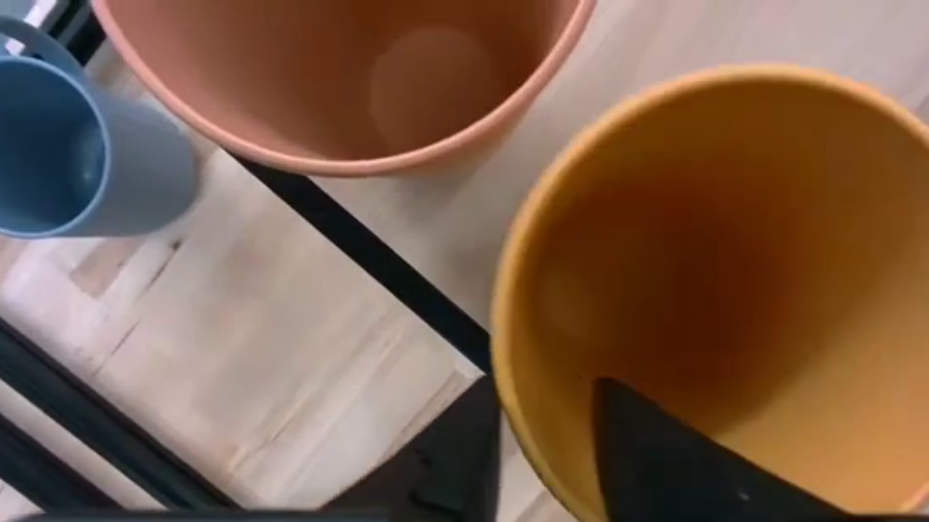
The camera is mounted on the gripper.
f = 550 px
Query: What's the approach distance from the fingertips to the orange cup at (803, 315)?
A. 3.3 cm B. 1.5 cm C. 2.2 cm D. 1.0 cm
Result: A
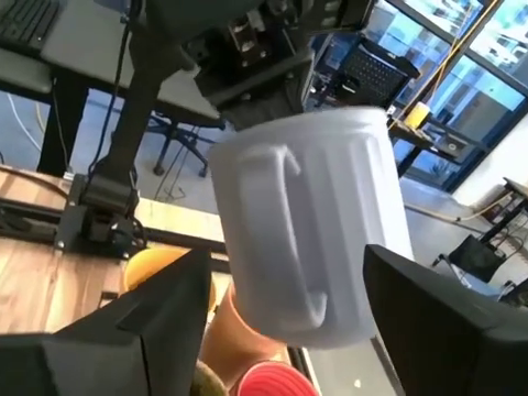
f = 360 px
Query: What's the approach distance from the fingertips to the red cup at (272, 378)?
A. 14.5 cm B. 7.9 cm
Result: A
